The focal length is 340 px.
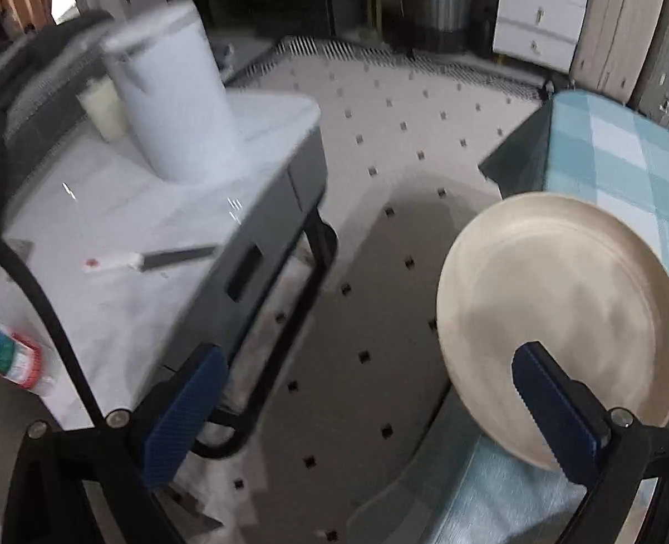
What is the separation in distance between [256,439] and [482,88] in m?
1.287

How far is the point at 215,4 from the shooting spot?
142.7cm

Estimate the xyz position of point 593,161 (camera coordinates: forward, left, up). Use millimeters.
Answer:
(250, -250, 104)

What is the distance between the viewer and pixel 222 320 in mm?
404

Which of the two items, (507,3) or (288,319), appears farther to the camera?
(507,3)

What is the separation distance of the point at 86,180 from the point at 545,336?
68.2 centimetres

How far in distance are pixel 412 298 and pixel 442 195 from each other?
11.50 inches

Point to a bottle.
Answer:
(0, 349)

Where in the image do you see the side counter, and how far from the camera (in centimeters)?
(112,221), 41.2 centimeters

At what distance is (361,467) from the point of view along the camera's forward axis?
0.515 metres

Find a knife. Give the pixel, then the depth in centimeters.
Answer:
(151, 260), 36.7 centimeters

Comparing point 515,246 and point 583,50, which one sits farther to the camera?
point 583,50

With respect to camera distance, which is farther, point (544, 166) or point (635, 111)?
point (635, 111)

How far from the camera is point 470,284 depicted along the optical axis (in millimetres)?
196

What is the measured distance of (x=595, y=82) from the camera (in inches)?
34.69

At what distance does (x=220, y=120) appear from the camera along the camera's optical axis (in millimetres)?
402

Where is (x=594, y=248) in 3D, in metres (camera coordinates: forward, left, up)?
(0.198, -0.189, 0.014)

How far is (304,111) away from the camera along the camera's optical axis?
18.57 inches

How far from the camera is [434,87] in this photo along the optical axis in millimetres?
1063

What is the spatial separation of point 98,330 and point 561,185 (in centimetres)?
50.1
